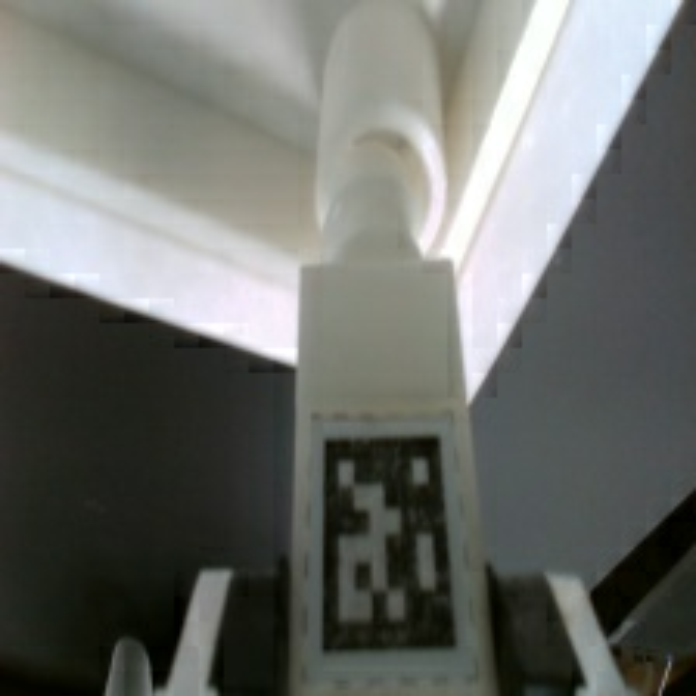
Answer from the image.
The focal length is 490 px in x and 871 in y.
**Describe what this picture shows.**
A slightly blurry close-up shows a white part with a rectangular body and a rounded end, carrying a black-and-white square-patterned marker, in front of pale angled panels and dark grey surfaces.

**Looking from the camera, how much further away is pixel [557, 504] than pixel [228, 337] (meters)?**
0.101 m

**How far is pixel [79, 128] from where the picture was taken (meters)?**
0.127 m

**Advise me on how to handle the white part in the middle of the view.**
Hold it by its plain sides and avoid covering or scratching the patterned label on its front.

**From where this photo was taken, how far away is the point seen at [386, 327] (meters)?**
0.081 m

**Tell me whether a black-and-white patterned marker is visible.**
Yes, a black-and-white patterned marker is visible.

